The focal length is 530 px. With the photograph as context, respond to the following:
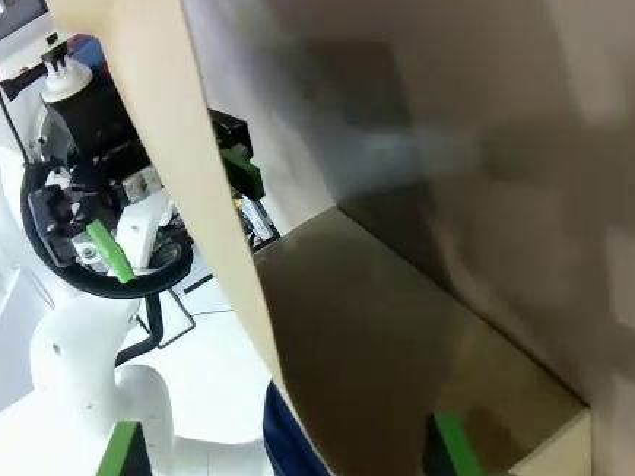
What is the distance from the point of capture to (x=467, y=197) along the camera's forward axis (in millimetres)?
173

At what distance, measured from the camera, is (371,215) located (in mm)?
303

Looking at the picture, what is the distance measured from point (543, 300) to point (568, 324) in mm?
12

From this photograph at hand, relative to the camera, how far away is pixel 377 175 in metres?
0.248

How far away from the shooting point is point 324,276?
0.988 ft

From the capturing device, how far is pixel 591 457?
0.594 feet

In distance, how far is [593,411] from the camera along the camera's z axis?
0.162 m

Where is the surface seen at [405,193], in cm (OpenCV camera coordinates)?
(3.8, -2.0, 22.9)

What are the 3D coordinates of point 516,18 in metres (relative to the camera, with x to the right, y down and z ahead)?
(0.042, -0.046, 0.099)

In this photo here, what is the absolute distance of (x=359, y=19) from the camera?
0.165 meters

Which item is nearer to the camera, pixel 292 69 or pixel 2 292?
pixel 292 69

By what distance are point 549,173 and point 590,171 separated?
1.6 cm

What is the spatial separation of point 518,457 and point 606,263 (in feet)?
0.268

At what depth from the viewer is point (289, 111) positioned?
0.327m

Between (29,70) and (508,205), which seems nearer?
(508,205)

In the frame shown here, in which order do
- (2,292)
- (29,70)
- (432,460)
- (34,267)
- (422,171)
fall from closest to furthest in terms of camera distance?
(432,460), (422,171), (29,70), (2,292), (34,267)

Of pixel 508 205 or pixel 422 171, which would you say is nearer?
pixel 508 205

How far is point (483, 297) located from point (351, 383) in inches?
2.67

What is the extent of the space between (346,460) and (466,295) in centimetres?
8.9

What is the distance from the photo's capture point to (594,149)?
100 millimetres

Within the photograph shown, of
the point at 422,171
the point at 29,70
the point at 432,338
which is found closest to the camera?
the point at 422,171

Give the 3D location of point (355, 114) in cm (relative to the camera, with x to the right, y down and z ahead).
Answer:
(1.7, -5.4, 22.6)

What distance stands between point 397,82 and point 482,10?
63 millimetres
